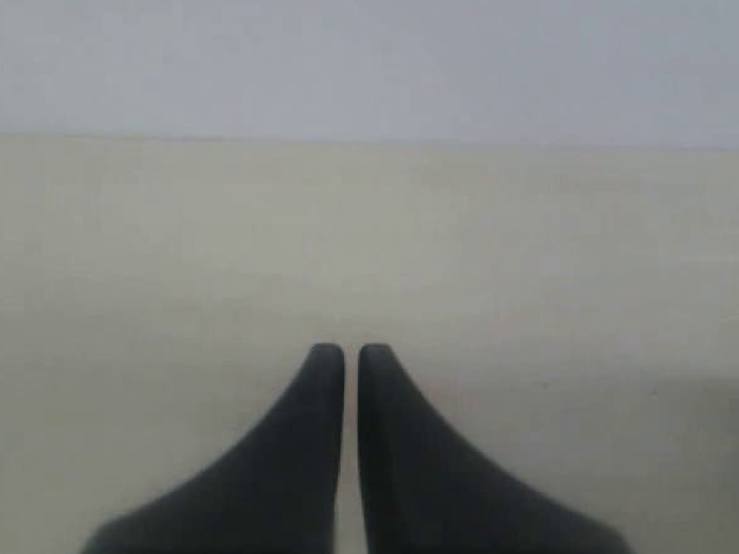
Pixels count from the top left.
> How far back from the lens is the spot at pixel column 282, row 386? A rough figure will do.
378 mm
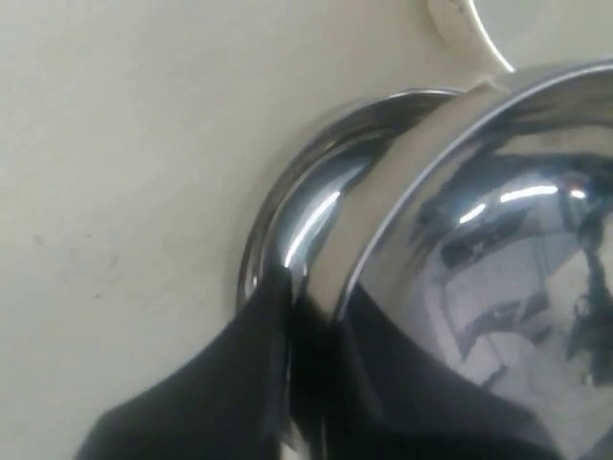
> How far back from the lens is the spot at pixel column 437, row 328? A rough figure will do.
145 mm
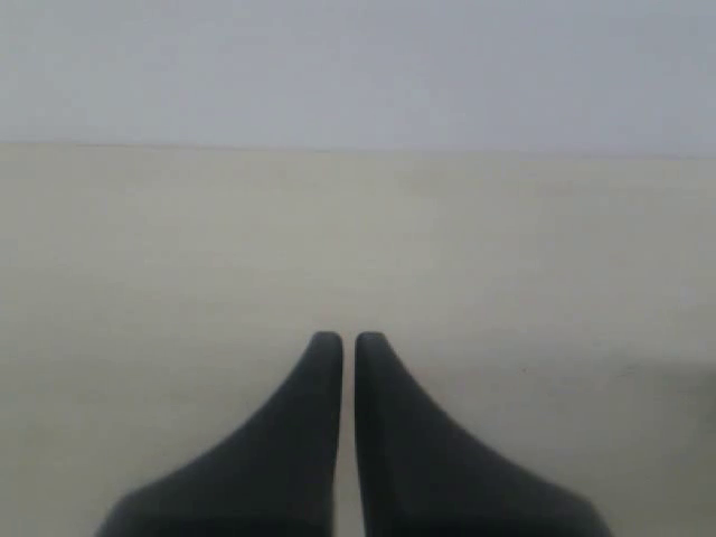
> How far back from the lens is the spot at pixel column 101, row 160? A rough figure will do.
648 mm
